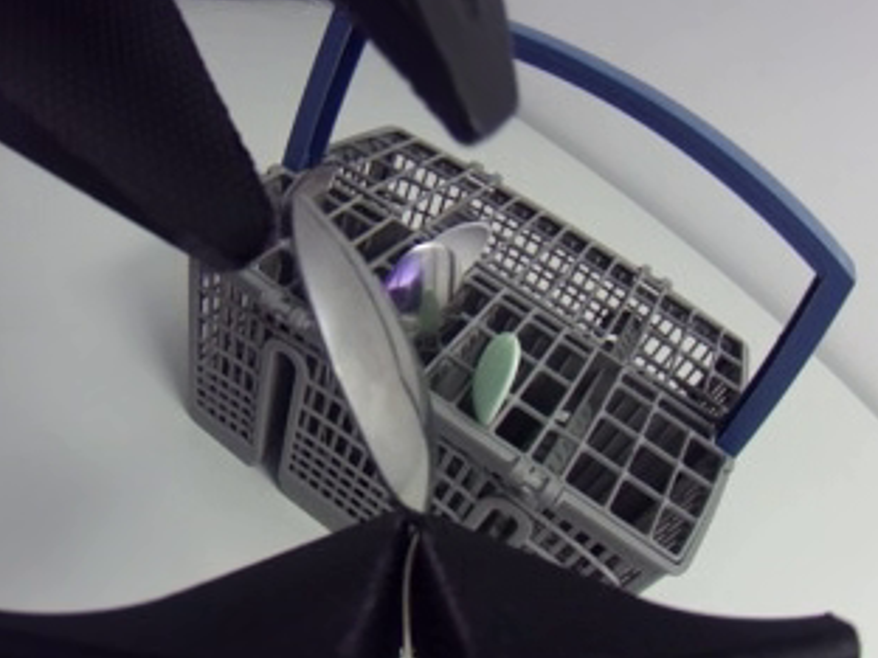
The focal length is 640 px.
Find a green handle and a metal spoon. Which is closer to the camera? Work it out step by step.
Green handle: pixel (488, 375), depth ≈ 19.3 cm
Metal spoon: pixel (361, 330), depth ≈ 9.7 cm
Compare the depths: 9.7 < 19.3
Closer to the camera: metal spoon
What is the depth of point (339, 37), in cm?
22.5
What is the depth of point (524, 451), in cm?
20.4
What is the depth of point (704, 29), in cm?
50.1
